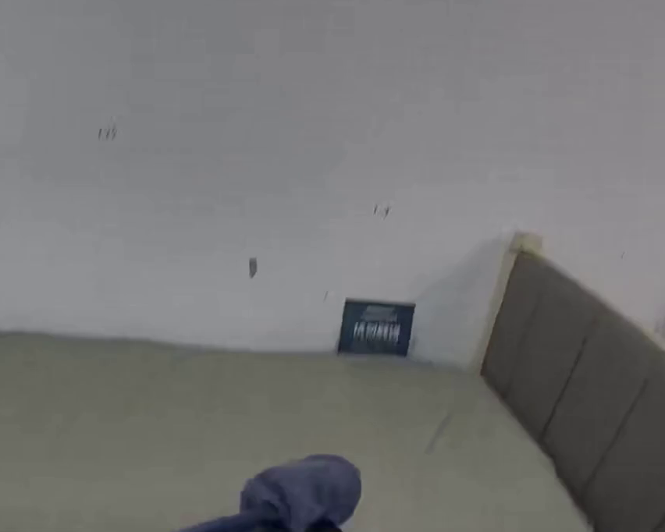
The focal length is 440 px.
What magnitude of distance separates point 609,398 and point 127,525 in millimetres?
742

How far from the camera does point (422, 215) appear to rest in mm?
1022

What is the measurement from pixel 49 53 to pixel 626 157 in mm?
1442

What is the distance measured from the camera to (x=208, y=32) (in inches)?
32.36

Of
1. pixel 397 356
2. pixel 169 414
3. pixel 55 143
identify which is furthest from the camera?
pixel 397 356

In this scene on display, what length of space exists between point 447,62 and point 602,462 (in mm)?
845

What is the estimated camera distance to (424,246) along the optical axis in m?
1.048

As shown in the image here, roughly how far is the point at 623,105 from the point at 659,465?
95.4 cm

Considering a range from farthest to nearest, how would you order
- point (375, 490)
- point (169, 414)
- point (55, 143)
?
1. point (55, 143)
2. point (169, 414)
3. point (375, 490)

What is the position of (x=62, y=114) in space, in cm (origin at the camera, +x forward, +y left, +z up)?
(81.2, 57.0, 34.7)

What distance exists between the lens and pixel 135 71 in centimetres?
81.9

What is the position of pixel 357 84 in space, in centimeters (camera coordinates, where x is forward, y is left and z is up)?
(90.7, -5.5, 38.9)

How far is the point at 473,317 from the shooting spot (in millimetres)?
1131

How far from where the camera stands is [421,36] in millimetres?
892

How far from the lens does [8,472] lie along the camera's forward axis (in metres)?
0.511

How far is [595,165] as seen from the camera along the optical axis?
1048 mm

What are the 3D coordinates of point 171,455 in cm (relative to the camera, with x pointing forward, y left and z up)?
(63.1, 25.8, -30.0)

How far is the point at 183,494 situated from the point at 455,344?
2.666ft

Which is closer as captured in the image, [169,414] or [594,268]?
[169,414]

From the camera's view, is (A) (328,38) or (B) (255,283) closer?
(A) (328,38)

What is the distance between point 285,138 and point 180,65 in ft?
0.890

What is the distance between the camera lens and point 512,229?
1070 millimetres

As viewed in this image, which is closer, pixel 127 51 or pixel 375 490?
pixel 375 490
